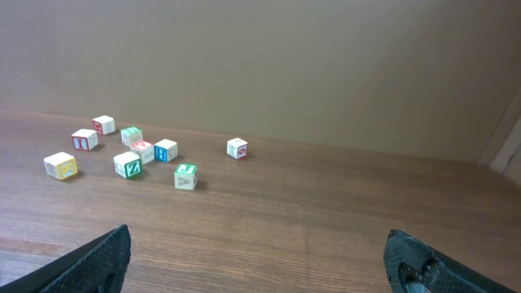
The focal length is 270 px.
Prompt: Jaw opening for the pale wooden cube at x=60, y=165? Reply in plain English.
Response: I'd say 4.6 cm.

